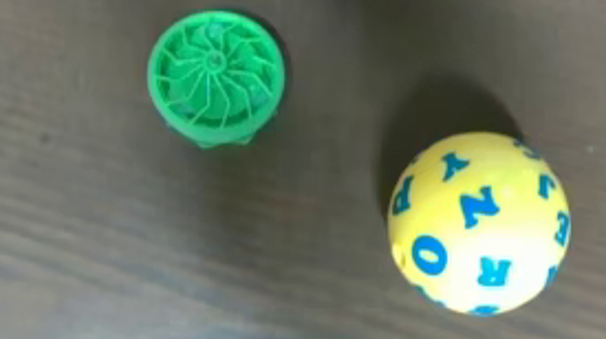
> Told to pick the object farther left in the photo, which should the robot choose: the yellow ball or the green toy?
the green toy
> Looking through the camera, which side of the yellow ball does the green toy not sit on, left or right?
right
